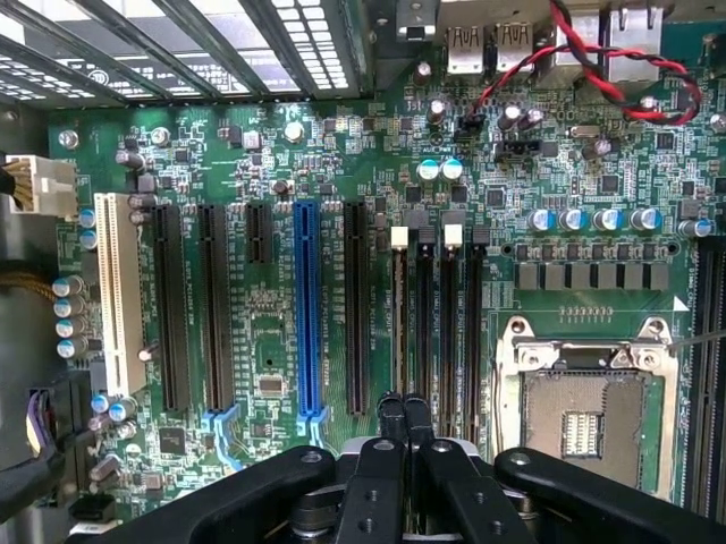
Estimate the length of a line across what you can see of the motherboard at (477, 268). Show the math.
Physical span ≈ 26.2 cm
Opposite edges: (83, 280), (697, 262)
Span in pixels = sqrt((697 - 83)^2 + (280 - 262)^2) = 614 px
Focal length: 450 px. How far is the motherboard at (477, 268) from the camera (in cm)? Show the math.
Depth = focal length * physical span / span in pixels = 450 * 26.2 / 614 = 19.2 cm
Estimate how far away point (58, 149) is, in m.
0.195
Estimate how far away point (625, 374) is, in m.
0.184
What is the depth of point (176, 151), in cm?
19.1
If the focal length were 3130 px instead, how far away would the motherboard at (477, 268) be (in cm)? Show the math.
Depth = focal length * physical span / span in pixels = 3130 * 26.2 / 614 = 133.6 cm
